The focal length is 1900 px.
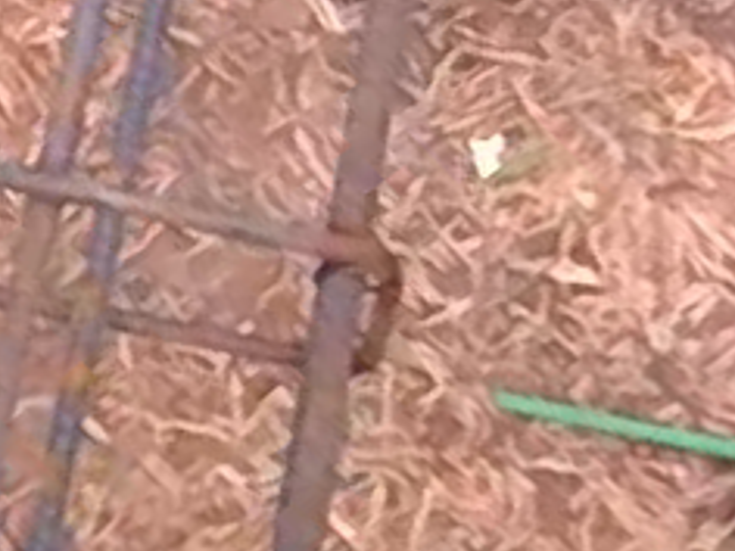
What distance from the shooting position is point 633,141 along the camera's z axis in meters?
0.864

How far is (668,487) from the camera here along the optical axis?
32.46 inches

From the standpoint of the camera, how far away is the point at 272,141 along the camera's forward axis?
33.60 inches

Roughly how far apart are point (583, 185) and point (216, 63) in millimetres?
173

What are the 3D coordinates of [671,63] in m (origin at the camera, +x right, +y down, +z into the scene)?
(0.136, -0.096, 0.875)

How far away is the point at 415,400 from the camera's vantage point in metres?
0.830

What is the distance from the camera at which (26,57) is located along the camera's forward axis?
850mm

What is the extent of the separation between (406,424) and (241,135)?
14.8cm

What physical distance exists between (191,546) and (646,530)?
0.190 meters

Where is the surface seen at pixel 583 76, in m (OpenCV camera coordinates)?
(0.097, -0.090, 0.870)

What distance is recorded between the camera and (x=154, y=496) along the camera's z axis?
809 mm

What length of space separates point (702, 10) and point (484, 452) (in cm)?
23.0

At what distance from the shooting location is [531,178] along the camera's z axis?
858mm

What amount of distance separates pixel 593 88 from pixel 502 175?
2.28 inches

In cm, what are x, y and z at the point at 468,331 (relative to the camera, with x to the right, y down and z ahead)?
(4.3, 2.4, 84.0)

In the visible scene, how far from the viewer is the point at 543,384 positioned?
32.87 inches

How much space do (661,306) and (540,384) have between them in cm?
6.4

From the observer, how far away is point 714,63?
877mm
